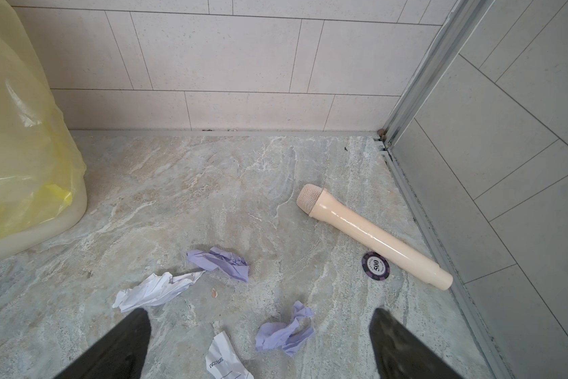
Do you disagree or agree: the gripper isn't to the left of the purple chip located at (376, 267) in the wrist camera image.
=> disagree
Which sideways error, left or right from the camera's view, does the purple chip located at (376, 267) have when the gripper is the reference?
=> right
